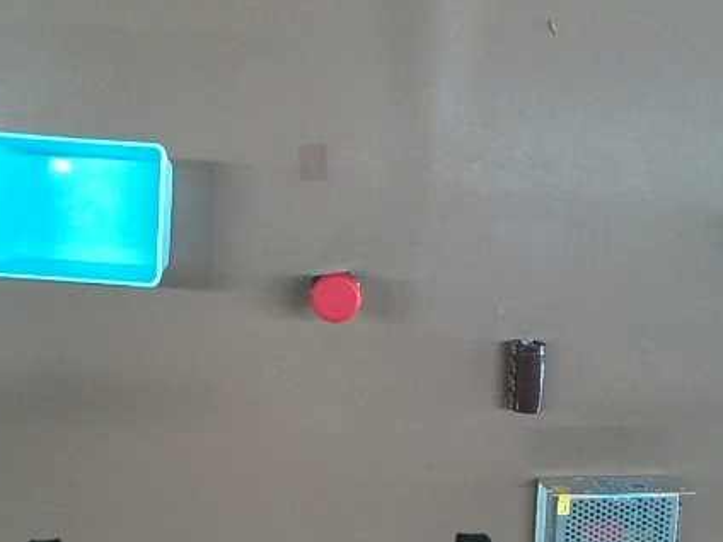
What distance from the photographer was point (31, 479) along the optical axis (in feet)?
1.85

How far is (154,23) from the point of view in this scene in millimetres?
544

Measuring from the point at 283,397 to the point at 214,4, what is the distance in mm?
341

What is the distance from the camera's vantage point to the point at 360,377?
0.59 m

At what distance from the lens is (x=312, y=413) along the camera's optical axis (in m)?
0.59

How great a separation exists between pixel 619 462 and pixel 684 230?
218mm

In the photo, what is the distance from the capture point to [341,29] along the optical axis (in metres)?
0.56

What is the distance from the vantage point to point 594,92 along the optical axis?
58.9 centimetres

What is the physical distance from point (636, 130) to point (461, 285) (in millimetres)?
201

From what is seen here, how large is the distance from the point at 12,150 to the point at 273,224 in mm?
220

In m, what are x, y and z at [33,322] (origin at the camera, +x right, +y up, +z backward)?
(-0.288, -0.045, -0.554)

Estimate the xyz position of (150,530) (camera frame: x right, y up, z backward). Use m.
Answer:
(-0.193, -0.239, -0.581)

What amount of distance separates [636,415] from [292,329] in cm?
32.5

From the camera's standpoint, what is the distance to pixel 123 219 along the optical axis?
556 mm

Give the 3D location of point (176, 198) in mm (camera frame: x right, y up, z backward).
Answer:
(-159, 62, -559)

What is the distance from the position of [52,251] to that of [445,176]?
1.136 ft

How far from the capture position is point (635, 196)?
0.60 m

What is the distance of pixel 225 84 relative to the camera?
1.823ft
